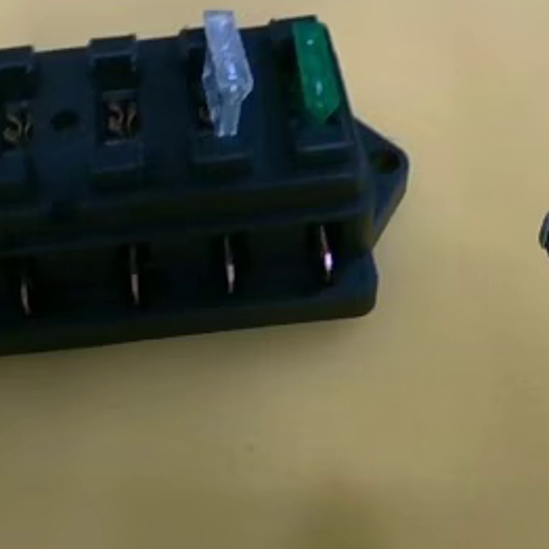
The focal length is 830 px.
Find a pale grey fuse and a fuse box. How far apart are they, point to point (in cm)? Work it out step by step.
Pale grey fuse: at (221, 68), depth: about 12.2 cm
Fuse box: at (84, 183), depth: about 12.3 cm
Gap in the image plane: about 2.7 cm
Depth gap = 12.3 - 12.2 = 0.1 cm
Distance = sqrt(gap in the image plane^2 + depth gap^2) = sqrt(2.7^2 + 0.1^2) = 2.7 cm
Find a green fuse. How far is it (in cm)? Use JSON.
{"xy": [313, 68], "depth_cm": 12.7}
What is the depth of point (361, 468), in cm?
11.9
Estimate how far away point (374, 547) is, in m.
0.112
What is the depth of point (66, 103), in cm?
13.3
